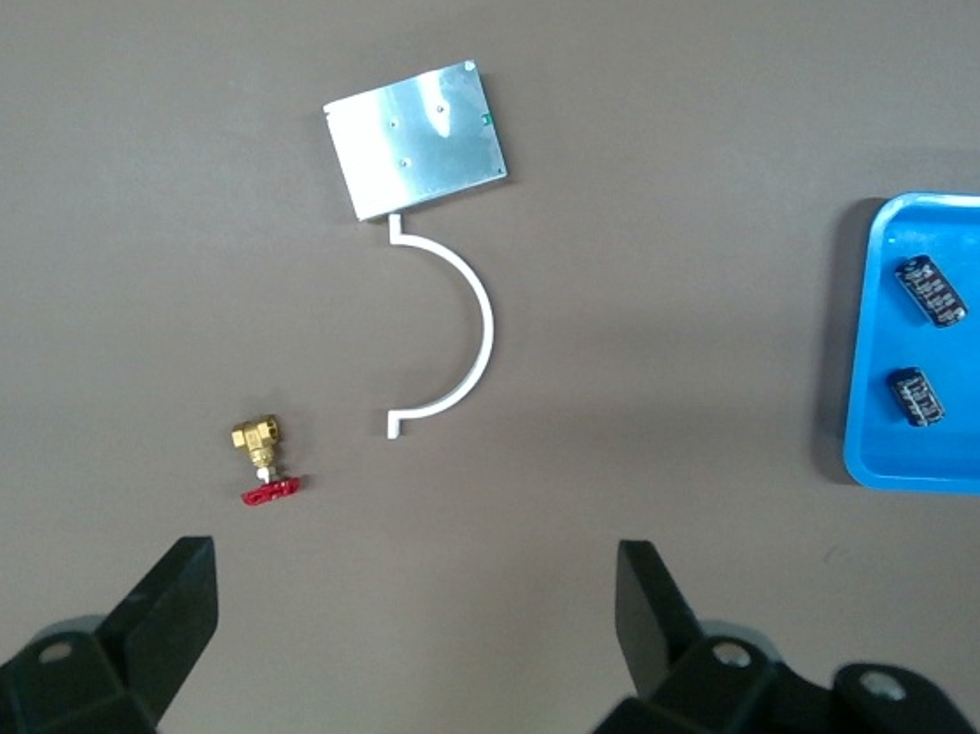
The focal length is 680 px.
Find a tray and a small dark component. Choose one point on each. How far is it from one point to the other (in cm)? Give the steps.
Tray: at (963, 453), depth ≈ 62.5 cm
Small dark component: at (919, 273), depth ≈ 59.1 cm
Difference in the image plane ≈ 17.7 cm
Depth difference = 62.5 - 59.1 = 3.4 cm
Straight-line distance = √(difference in the image plane² + depth difference²) = √(17.7² + 3.4²) = 18.0 cm
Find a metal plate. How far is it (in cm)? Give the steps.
Position in the image: (415, 141)
Edge pixels: (340, 164), (491, 117)
Size in the image = √((491 - 340)² + (164 - 117)²) = 158 px
Physical size ≈ 13.1 cm
Distance = focal length × physical size / size in the image = 680 × 13.1 / 158 = 56.4 cm
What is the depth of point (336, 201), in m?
0.605
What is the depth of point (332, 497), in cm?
63.7
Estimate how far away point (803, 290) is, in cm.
61.5
